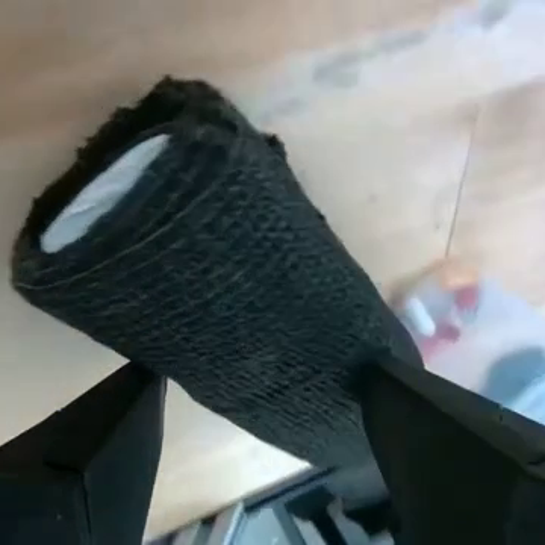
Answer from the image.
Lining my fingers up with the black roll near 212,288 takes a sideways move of 1.1 cm left.
